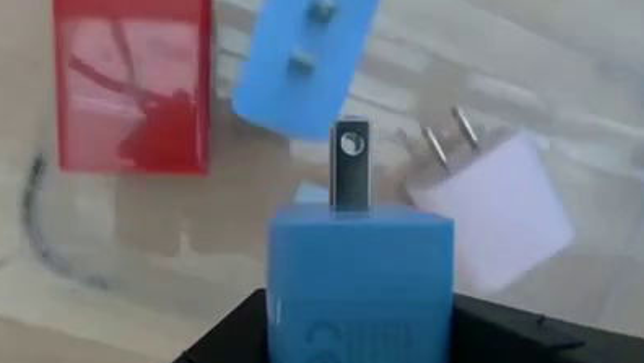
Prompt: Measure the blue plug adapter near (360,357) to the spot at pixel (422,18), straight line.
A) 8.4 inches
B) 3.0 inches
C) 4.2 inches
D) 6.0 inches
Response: D

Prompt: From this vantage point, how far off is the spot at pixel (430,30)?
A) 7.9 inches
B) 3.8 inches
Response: A

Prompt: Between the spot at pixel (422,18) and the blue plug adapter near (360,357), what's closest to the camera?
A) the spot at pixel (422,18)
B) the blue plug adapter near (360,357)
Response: B

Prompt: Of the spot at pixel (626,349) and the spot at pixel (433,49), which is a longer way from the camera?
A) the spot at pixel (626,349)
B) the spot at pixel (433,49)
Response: B

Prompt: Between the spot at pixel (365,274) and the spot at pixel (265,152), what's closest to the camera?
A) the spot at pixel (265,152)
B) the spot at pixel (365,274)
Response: B

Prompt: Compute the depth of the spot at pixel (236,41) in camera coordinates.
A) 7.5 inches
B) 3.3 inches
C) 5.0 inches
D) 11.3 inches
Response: A

